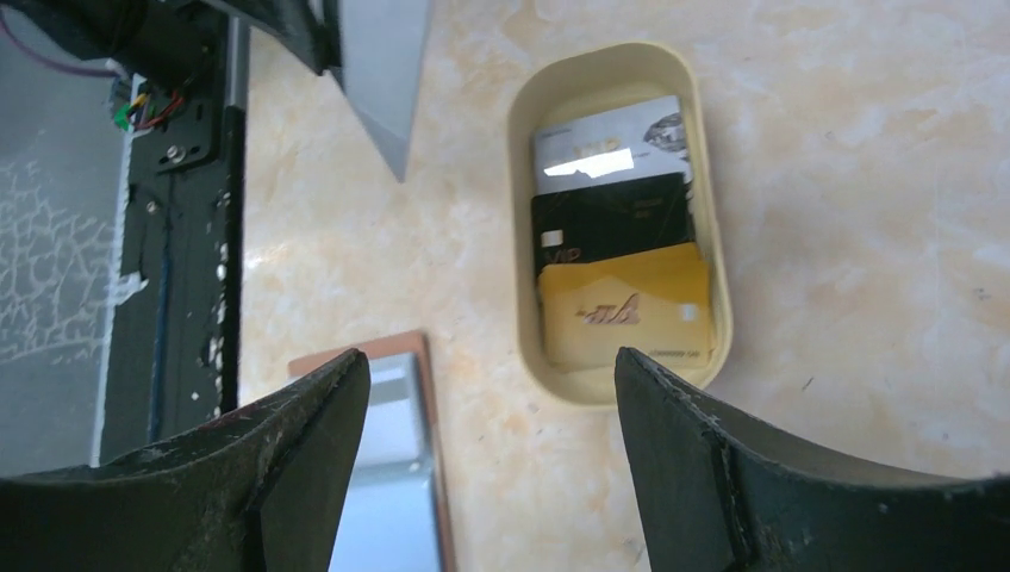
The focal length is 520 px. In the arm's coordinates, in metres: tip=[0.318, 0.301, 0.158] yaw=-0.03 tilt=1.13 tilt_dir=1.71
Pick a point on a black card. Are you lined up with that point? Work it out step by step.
Black card: pixel (608, 221)
Spot straight below the gripper: (581, 384)
Error right in the image ≈ 0.019 m
Error up in the image ≈ 0.088 m
Image right, in the arm's axes = (cos(yaw), sin(yaw)) = (cos(-0.03), sin(-0.03)) = (1.000, -0.030)
Image up, in the arm's axes = (-sin(yaw), cos(yaw)) = (0.030, 1.000)
Move = error right · image right + error up · image up = 0.019 · (1.000, -0.030) + 0.088 · (0.030, 1.000) = (0.022, 0.087) m
New position = tip + move = (0.318, 0.301) + (0.022, 0.087) = (0.340, 0.388) m
Distance to move = √(0.022² + 0.087²) = 0.090 m
Lined up (within 0.02 m)? 0.090 ≥ 0.02, so no
